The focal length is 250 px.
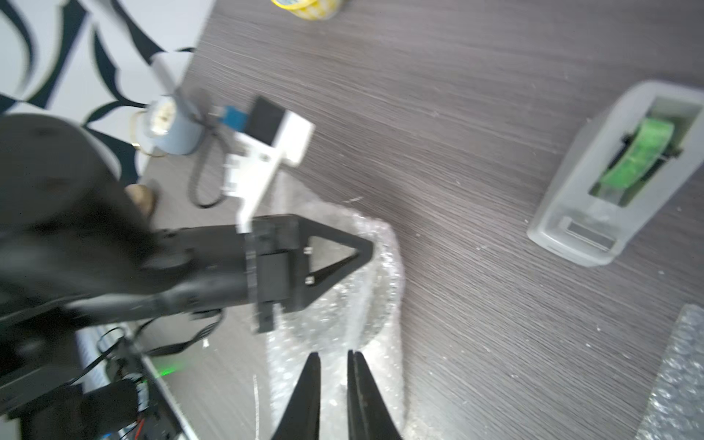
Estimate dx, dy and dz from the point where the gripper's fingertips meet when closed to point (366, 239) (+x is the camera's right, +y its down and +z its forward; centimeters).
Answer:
(1.9, -3.6, 10.8)

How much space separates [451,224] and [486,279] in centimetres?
5.5

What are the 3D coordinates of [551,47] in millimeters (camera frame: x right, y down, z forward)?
(195, -151, 229)

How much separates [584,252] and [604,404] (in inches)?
4.24

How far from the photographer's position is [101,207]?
98 millimetres

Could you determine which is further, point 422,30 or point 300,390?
point 422,30

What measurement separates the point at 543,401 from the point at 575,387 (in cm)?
2.5

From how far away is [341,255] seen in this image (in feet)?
0.683

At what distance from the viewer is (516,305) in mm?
215

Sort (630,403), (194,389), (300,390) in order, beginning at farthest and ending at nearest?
(194,389) → (630,403) → (300,390)

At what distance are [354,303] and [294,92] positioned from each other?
0.954ft

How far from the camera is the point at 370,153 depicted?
292 mm

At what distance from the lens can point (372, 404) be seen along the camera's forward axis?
0.226ft

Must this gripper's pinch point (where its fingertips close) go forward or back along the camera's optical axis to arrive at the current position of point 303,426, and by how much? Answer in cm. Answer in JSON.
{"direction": "back", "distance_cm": 3.1}

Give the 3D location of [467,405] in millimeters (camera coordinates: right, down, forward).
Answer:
(112, 153, 220)

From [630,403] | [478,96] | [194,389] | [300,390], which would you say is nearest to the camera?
[300,390]

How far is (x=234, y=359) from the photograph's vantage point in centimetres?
33.6

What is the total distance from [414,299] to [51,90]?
613 mm

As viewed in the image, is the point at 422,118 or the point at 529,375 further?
the point at 422,118

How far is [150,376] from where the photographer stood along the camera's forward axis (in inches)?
15.44

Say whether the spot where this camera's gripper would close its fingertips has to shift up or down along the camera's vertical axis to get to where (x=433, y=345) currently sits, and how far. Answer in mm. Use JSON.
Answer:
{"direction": "down", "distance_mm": 61}

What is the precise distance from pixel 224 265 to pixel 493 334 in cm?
22.8

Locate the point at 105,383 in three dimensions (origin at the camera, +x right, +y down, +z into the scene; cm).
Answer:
(-41.2, 26.2, 42.7)

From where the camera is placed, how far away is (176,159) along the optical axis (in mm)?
439

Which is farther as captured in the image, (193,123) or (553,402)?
(193,123)

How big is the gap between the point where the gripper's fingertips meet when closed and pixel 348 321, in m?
0.116

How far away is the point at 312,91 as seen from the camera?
1.117 feet
